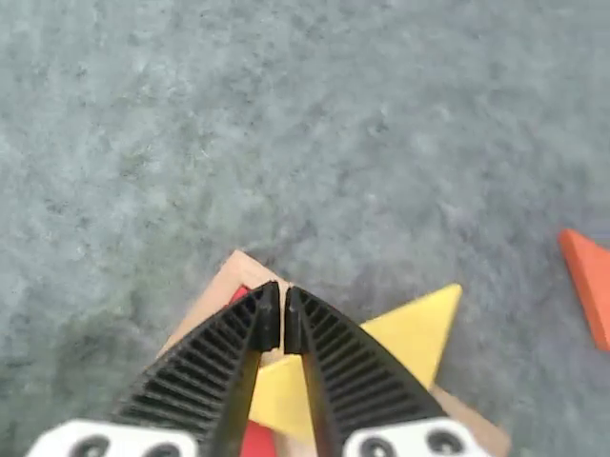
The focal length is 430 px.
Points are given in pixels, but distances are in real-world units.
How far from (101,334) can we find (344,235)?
4.04 inches

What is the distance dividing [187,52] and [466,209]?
141 millimetres

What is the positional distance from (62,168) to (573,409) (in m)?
0.227

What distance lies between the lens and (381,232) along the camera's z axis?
0.181 metres

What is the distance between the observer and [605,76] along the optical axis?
0.203 meters

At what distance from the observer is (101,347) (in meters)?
0.166

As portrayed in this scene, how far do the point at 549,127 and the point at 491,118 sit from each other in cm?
2.7

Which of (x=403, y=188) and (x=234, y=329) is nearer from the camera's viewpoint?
(x=234, y=329)

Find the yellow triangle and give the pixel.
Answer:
(410,328)

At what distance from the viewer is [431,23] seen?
0.205 meters

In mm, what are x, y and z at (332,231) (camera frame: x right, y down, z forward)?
(13, 3, 180)

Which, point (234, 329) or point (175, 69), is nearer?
point (234, 329)

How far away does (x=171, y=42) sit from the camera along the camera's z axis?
19.6 centimetres

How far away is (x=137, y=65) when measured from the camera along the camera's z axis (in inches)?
7.55

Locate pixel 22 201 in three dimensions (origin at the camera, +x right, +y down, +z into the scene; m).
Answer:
(-0.112, -0.009, 0.175)

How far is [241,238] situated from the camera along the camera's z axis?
0.580ft

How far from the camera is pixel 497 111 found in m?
0.197

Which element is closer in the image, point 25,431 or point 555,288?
point 25,431
